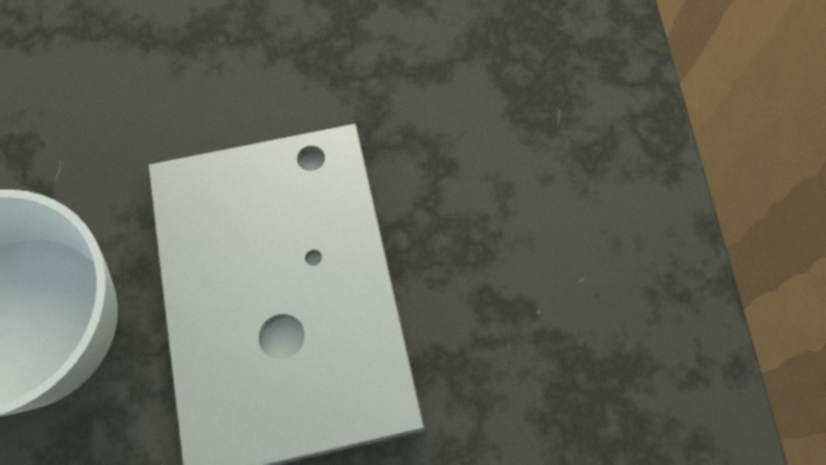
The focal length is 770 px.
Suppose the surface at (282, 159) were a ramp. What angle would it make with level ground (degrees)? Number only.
0
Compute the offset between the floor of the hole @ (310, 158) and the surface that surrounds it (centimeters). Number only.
0.8
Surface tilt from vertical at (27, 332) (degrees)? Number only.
90
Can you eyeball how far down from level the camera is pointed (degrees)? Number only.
69
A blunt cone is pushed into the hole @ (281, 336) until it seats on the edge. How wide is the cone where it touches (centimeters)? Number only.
1.9
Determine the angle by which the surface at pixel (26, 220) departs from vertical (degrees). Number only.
13
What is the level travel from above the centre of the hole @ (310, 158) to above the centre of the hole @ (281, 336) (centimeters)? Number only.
8.2
